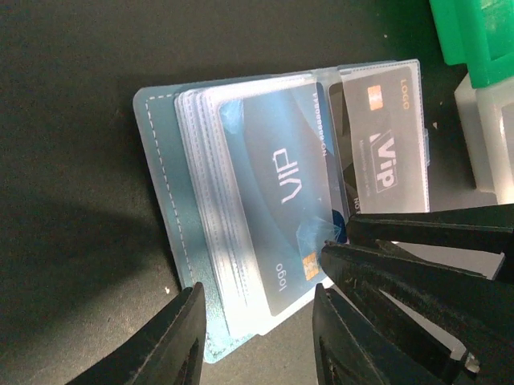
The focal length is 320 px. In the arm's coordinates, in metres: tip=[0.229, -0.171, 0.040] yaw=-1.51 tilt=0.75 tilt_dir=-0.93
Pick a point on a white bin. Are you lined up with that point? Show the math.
White bin: at (483, 136)
Going straight down, the gripper lands at: (218, 281)
Gap right in the image: about 0.215 m
Gap up in the image: about 0.068 m
Image right, in the arm's axes = (cos(yaw), sin(yaw)) = (cos(-1.51), sin(-1.51)) = (0.061, -0.998)
Image up, in the arm's axes = (-sin(yaw), cos(yaw)) = (0.998, 0.061)
Move = gap right * image right + gap up * image up = 0.215 * (0.061, -0.998) + 0.068 * (0.998, 0.061) = (0.081, -0.210) m
Goal = tip + move = (0.229, -0.171) + (0.081, -0.210) = (0.310, -0.381) m
Length of the move = sqrt(0.081^2 + (-0.210)^2) = 0.225 m
Lined up (within 0.02 m)? 0.225 >= 0.02, so no
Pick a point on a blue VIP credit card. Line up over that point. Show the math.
Blue VIP credit card: at (281, 176)
Going straight down, the gripper lands at: (218, 281)
Gap right in the image: about 0.024 m
Gap up in the image: about 0.039 m
Image right, in the arm's axes = (cos(yaw), sin(yaw)) = (cos(-1.51), sin(-1.51)) = (0.061, -0.998)
Image up, in the arm's axes = (-sin(yaw), cos(yaw)) = (0.998, 0.061)
Move = gap right * image right + gap up * image up = 0.024 * (0.061, -0.998) + 0.039 * (0.998, 0.061) = (0.040, -0.022) m
Goal = tip + move = (0.229, -0.171) + (0.040, -0.022) = (0.269, -0.193) m
Length of the move = sqrt(0.040^2 + (-0.022)^2) = 0.046 m
Lined up already (within 0.02 m)? 0.046 >= 0.02, so no
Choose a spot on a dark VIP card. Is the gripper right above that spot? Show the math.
Dark VIP card: at (381, 152)
Going straight down, the gripper lands at: (218, 281)
Gap right in the image: about 0.088 m
Gap up in the image: about 0.051 m
Image right, in the arm's axes = (cos(yaw), sin(yaw)) = (cos(-1.51), sin(-1.51)) = (0.061, -0.998)
Image up, in the arm's axes = (-sin(yaw), cos(yaw)) = (0.998, 0.061)
Move = gap right * image right + gap up * image up = 0.088 * (0.061, -0.998) + 0.051 * (0.998, 0.061) = (0.056, -0.085) m
Goal = tip + move = (0.229, -0.171) + (0.056, -0.085) = (0.285, -0.256) m
Length of the move = sqrt(0.056^2 + (-0.085)^2) = 0.102 m
Lined up (within 0.02 m)? 0.102 >= 0.02, so no
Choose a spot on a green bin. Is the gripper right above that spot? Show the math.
Green bin: at (473, 40)
Going straight down, the gripper lands at: (218, 281)
Gap right in the image: about 0.153 m
Gap up in the image: about 0.117 m
Image right, in the arm's axes = (cos(yaw), sin(yaw)) = (cos(-1.51), sin(-1.51)) = (0.061, -0.998)
Image up, in the arm's axes = (-sin(yaw), cos(yaw)) = (0.998, 0.061)
Move = gap right * image right + gap up * image up = 0.153 * (0.061, -0.998) + 0.117 * (0.998, 0.061) = (0.126, -0.146) m
Goal = tip + move = (0.229, -0.171) + (0.126, -0.146) = (0.355, -0.317) m
Length of the move = sqrt(0.126^2 + (-0.146)^2) = 0.193 m
Lined up (within 0.02 m)? 0.193 >= 0.02, so no
